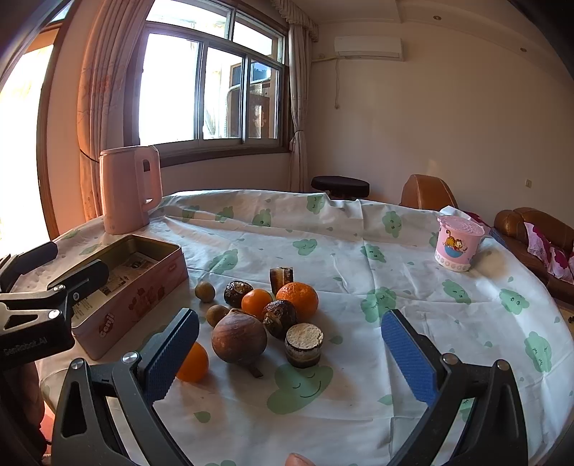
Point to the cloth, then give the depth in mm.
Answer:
(358, 258), 359 mm

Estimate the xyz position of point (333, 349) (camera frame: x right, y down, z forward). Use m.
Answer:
(0.043, 0.101, 0.198)

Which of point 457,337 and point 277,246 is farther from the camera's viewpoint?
point 277,246

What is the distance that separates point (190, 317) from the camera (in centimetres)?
9.7

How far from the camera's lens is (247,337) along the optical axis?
165 millimetres

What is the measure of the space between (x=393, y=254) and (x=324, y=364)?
27.4 centimetres

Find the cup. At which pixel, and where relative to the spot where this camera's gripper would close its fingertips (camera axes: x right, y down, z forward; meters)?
(457, 247), offset (0.301, -0.036, 0.182)

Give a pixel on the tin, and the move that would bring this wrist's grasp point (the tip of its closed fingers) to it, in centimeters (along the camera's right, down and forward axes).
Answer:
[136, 286], offset (-17.9, 1.0, 7.9)

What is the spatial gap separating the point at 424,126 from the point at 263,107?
67.68 inches

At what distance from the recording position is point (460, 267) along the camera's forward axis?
0.322 m

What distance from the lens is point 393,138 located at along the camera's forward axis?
200.2 centimetres

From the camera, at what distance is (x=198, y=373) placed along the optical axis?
0.495ft

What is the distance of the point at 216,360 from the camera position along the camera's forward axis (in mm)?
181

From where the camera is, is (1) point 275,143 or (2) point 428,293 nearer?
(2) point 428,293

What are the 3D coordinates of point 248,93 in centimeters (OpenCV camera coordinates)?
(-37.1, -140.4, 163.2)

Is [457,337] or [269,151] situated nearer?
[457,337]

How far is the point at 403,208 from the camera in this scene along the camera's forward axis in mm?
462

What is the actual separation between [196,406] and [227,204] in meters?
0.449

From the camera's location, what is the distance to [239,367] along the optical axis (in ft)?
0.576

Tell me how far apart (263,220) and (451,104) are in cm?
251.1
